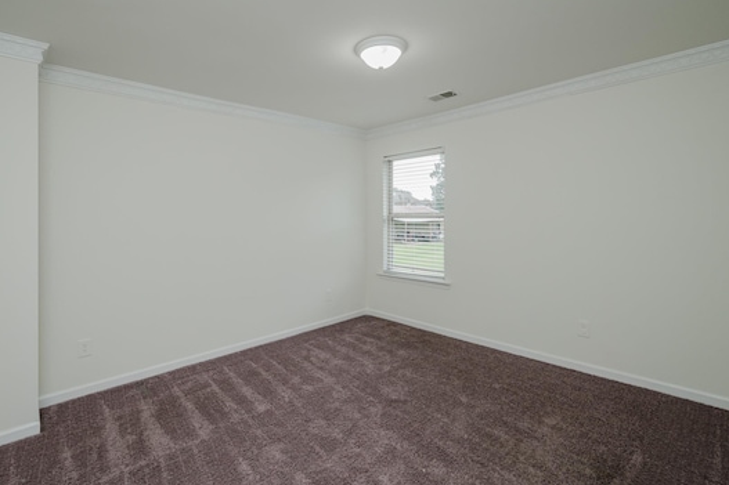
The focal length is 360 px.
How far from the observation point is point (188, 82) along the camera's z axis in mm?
2906

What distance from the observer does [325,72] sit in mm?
2843

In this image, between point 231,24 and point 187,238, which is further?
point 187,238

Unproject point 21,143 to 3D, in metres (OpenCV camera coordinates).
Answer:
(-2.19, -0.64, 2.14)

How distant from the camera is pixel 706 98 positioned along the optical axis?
2685 mm

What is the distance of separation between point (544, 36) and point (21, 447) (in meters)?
4.15

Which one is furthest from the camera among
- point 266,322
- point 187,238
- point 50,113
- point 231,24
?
point 266,322

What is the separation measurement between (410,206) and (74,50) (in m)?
3.51

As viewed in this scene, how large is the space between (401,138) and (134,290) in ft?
11.0

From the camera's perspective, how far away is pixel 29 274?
2203 mm

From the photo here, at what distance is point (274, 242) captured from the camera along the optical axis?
3.94 meters

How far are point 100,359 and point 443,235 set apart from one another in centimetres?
349

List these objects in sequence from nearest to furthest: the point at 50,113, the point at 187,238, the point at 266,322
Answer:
the point at 50,113 < the point at 187,238 < the point at 266,322

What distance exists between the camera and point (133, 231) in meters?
2.94

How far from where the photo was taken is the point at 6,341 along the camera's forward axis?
214cm

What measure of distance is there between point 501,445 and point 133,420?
7.84ft

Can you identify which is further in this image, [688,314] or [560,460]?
[688,314]

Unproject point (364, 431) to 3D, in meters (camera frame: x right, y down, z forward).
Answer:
(-0.01, 1.21, 2.34)

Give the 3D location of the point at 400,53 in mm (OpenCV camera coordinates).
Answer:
(237, -1309, 2469)

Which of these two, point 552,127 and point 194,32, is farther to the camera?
point 552,127

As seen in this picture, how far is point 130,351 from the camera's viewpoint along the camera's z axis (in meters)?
2.96

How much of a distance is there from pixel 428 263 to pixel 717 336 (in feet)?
8.03

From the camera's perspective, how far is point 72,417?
2.39 metres
